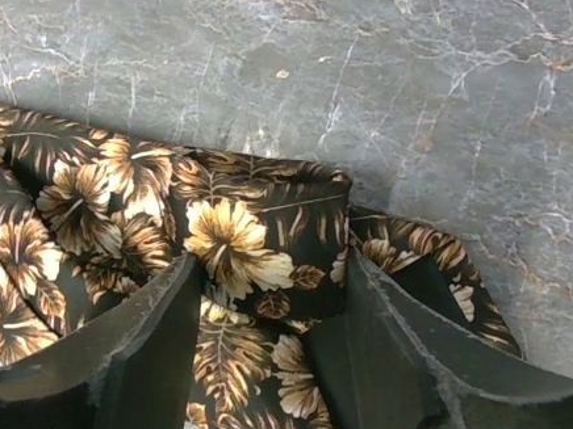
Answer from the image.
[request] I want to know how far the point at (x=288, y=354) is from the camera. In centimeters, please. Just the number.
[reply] 15.8
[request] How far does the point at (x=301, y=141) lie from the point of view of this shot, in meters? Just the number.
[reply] 0.160
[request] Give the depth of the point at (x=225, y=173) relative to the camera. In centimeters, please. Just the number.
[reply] 14.3
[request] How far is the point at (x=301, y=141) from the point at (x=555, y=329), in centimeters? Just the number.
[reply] 8.2
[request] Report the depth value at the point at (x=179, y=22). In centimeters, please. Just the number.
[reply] 16.8
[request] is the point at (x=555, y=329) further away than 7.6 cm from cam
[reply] Yes
